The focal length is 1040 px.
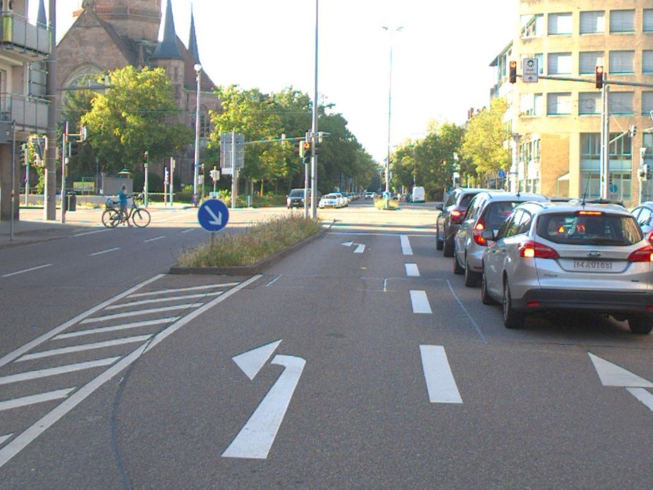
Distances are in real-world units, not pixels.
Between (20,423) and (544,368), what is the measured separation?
492 centimetres

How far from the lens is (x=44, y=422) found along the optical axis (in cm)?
700

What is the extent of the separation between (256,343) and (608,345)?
12.6 ft

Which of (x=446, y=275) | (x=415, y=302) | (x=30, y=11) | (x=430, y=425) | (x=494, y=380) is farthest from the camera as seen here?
(x=30, y=11)

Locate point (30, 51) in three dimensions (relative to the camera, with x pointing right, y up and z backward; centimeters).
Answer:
(-1153, 719, -4026)

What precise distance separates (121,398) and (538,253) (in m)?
5.76

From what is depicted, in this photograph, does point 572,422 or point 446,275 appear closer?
point 572,422

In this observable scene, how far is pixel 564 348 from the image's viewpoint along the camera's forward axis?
11.1 meters

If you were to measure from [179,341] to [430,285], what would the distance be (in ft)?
26.0

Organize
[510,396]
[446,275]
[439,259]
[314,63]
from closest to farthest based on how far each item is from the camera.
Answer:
1. [510,396]
2. [446,275]
3. [439,259]
4. [314,63]

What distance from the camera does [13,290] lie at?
16356mm

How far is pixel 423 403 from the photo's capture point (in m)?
7.92

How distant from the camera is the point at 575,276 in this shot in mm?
11780

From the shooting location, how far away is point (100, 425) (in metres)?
6.92

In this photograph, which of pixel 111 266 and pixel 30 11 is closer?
pixel 111 266

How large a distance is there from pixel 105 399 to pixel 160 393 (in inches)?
18.2

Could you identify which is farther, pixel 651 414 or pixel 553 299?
pixel 553 299

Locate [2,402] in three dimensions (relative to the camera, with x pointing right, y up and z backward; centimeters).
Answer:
(-238, -110, -772)

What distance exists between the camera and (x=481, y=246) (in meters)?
17.5

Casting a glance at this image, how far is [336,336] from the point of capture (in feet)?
37.7

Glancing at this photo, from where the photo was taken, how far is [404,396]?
8.20 meters

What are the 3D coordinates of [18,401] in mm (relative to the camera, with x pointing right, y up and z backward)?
(-2254, -1093, -7710)

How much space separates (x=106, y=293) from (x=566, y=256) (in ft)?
23.8
